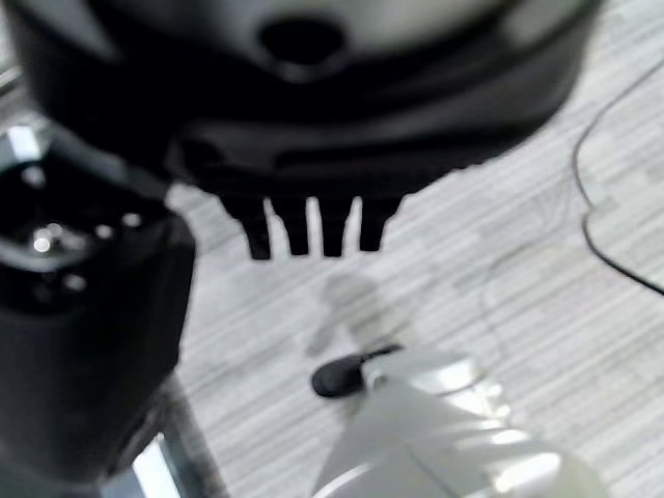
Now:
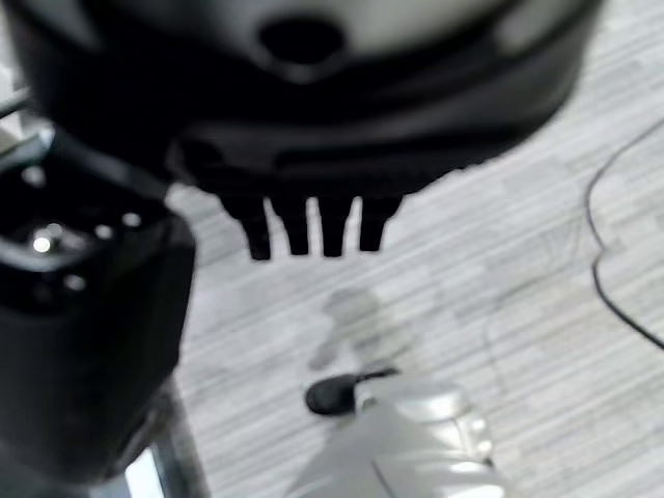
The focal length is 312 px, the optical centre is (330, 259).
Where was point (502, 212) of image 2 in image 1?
[493, 178]
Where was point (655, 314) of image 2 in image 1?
[654, 265]
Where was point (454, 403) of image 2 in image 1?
[470, 370]
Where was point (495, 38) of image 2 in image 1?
on the gripper
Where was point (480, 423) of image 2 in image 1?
[498, 388]
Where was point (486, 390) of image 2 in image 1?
[489, 357]
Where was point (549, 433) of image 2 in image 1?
[554, 392]
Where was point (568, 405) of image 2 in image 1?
[570, 363]
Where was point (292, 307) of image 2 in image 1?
[289, 293]
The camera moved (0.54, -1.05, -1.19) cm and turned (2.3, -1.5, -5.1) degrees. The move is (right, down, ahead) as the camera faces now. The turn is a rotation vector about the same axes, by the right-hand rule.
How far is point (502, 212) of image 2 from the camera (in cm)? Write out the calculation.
In image 1: (493, 178)
Lens distortion: small
With the camera's turn undone = (493, 178) rotated by (-2.3, 1.5, 5.1) degrees = (508, 205)
Shift in y = 205 - 212 = -7 px, too small to triangulate
Depth ≈ 62.6 cm
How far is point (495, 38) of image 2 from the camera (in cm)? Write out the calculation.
In image 1: it moves with the camera, so can't triangulate
Depth ≈ 4.2 cm
